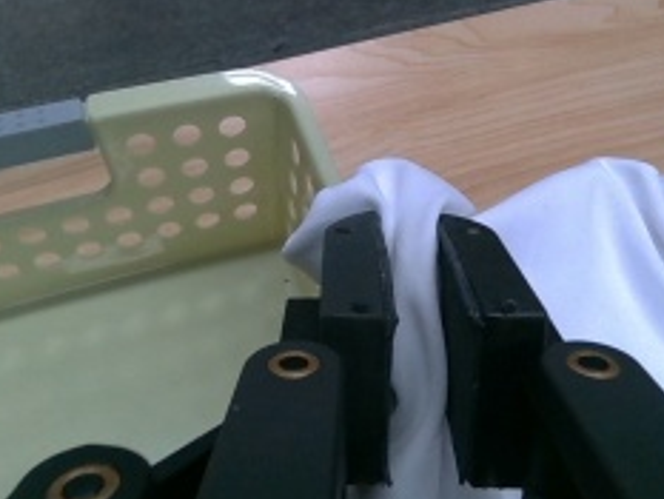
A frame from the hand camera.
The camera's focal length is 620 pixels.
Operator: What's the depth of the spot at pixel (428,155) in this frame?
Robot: 0.291 m, roughly.
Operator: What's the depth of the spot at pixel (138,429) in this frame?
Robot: 0.222 m, roughly.
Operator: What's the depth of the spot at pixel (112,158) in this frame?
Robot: 0.204 m, roughly.
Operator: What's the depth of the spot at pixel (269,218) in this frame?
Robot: 0.251 m, roughly.
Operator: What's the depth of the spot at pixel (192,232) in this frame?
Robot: 0.244 m, roughly.
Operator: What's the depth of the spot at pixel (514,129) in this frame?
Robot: 0.301 m, roughly.
